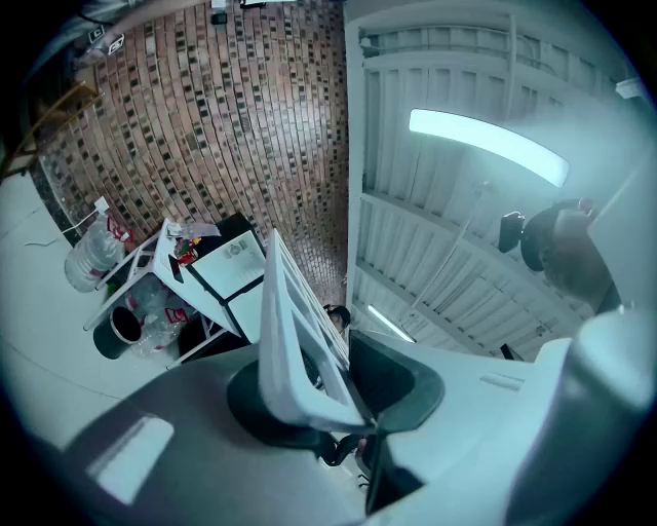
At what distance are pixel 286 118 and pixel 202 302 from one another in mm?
1375

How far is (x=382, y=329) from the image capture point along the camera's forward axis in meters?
3.630

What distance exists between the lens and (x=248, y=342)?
0.876 meters

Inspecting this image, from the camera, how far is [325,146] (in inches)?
49.71

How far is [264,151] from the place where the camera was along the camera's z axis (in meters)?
0.959

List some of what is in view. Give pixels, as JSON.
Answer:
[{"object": "shelf", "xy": [292, 343]}]

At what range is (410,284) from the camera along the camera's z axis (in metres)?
2.495

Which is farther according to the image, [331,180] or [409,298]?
[409,298]

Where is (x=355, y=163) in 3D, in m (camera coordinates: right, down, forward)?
(0.289, -1.099, 1.624)

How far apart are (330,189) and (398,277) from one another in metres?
1.955

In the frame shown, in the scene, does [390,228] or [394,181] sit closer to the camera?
[394,181]

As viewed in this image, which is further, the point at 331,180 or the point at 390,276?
the point at 390,276

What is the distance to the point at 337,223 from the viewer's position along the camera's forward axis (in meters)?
1.999

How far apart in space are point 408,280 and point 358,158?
2052 mm

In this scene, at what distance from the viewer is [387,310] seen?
346.1 cm

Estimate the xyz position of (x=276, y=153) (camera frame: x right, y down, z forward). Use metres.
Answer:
(-0.419, -0.812, 1.029)

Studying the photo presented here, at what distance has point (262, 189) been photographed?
112.2 centimetres

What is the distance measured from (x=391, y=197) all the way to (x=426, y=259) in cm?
99.0
